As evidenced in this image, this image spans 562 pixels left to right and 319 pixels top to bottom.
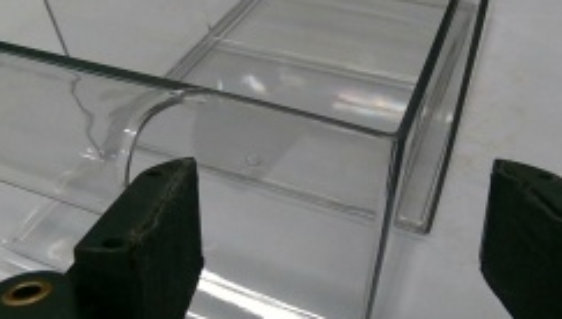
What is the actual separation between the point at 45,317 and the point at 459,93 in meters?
0.12

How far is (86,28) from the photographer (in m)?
0.20

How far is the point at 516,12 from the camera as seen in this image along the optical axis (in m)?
0.31

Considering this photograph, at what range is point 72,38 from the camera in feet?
0.66

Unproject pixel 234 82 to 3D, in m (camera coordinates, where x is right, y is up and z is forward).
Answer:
(-0.022, 0.038, 0.249)

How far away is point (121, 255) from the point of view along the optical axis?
0.216 feet

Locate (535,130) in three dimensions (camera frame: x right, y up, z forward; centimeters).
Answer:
(12.0, 1.4, 23.2)

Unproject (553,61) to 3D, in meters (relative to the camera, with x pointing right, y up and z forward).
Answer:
(0.151, 0.054, 0.273)

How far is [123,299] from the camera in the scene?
6.8cm

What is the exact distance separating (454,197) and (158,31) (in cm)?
14.6

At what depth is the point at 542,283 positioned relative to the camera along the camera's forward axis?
76 mm

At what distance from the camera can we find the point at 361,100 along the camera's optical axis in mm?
245

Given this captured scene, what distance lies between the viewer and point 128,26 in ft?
0.70

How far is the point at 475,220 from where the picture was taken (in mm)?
196

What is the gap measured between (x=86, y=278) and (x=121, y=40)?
16.8 cm
